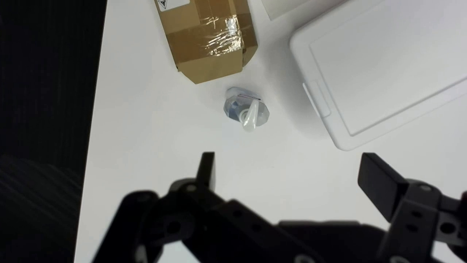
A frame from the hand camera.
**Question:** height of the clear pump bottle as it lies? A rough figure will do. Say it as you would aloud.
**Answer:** thirteen centimetres

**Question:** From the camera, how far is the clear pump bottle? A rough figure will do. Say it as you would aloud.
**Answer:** forty-one centimetres

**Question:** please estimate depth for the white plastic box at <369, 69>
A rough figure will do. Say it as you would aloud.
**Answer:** thirty-nine centimetres

